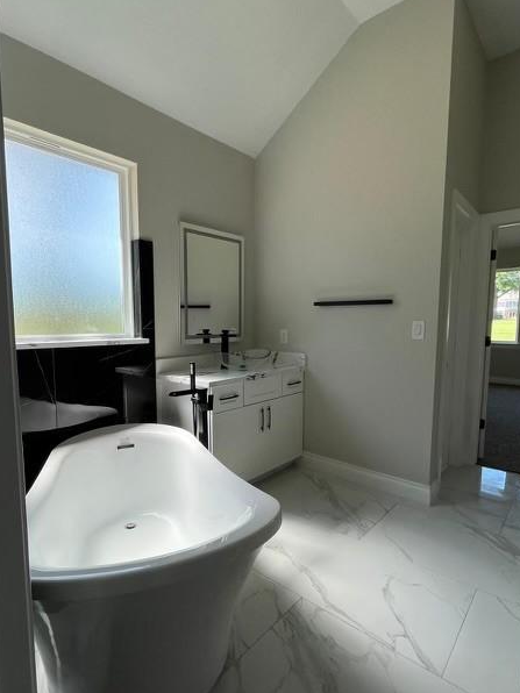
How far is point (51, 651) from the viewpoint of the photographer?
3.01 ft

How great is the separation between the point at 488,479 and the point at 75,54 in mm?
3756

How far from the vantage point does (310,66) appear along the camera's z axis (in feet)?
8.63

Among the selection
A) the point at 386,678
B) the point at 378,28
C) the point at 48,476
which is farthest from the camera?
the point at 378,28

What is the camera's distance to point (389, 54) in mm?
2382

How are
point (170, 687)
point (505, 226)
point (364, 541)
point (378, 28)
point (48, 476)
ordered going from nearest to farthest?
point (170, 687) → point (48, 476) → point (364, 541) → point (378, 28) → point (505, 226)

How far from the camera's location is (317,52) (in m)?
2.57

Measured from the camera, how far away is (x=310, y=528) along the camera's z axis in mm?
2069

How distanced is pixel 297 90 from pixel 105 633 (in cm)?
325

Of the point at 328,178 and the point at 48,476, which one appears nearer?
the point at 48,476

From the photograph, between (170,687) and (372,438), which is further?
(372,438)

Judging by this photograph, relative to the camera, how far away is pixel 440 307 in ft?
7.51

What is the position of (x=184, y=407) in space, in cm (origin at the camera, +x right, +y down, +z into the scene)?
(-49, 40, 233)

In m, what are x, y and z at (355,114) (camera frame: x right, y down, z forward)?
(0.64, -1.56, 2.56)

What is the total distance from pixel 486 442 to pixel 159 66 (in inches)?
158

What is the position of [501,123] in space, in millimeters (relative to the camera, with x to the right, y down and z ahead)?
(1767, -1623, 2803)

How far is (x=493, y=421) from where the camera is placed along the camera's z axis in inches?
167

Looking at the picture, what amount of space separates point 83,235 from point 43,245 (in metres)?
0.24

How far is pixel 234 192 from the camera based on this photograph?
9.74ft

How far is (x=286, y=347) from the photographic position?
3.02m

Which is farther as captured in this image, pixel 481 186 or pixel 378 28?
pixel 481 186

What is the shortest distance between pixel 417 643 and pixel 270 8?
322cm

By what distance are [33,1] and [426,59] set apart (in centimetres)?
208
